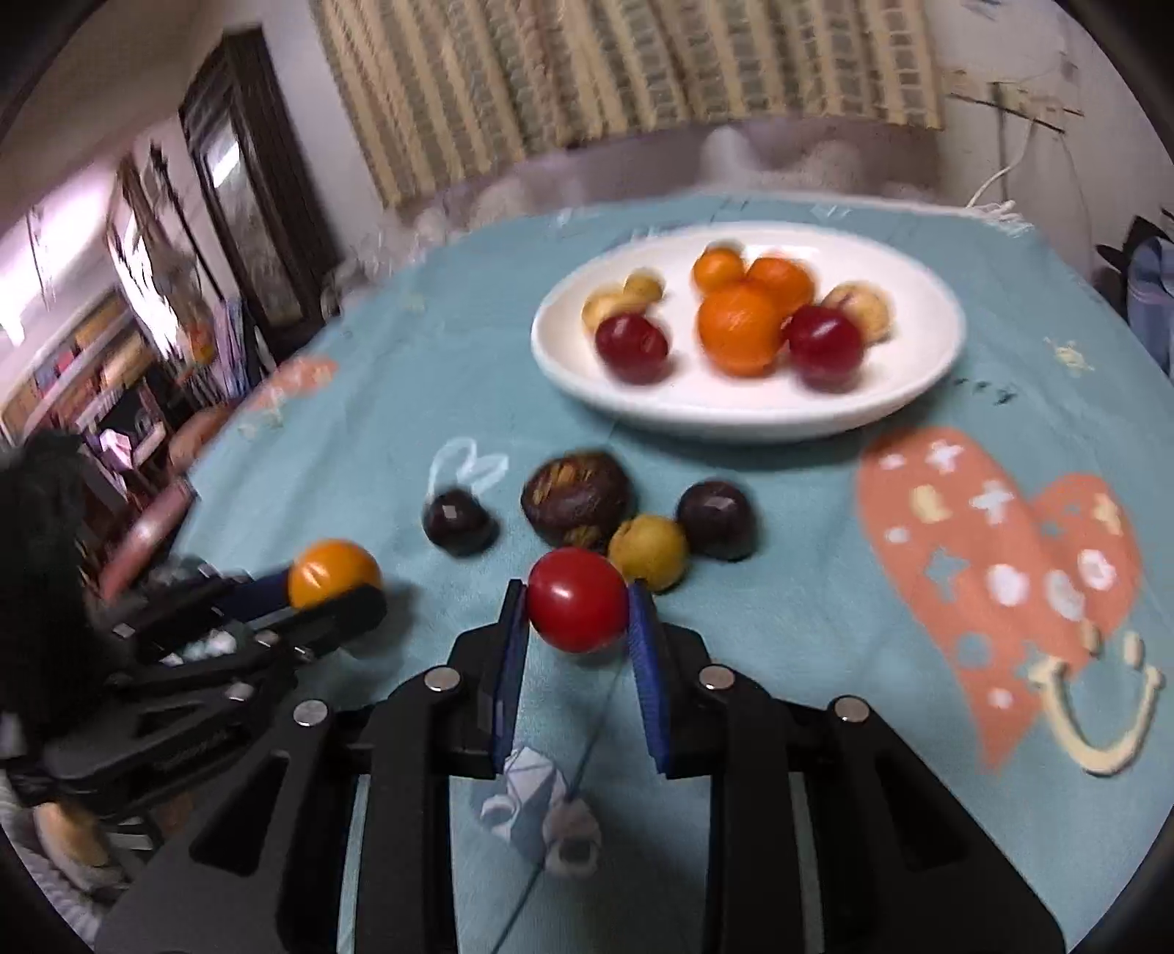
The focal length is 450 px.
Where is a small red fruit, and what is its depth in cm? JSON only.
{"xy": [578, 600], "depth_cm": 11.7}
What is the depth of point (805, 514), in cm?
15.4
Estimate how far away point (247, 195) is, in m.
1.028
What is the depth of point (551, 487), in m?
0.173
